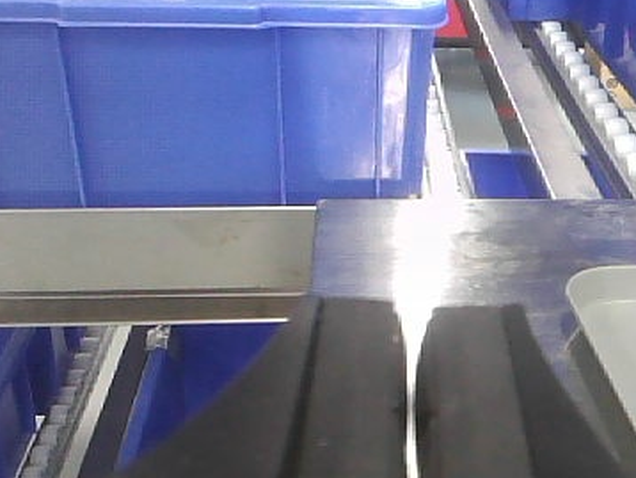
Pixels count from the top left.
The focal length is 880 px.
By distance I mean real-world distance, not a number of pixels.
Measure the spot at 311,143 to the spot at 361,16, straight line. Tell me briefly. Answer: About 9.7 cm apart.
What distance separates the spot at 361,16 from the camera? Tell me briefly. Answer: Estimated at 53.7 cm.
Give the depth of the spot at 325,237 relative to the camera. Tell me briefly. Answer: 53.9 cm from the camera.
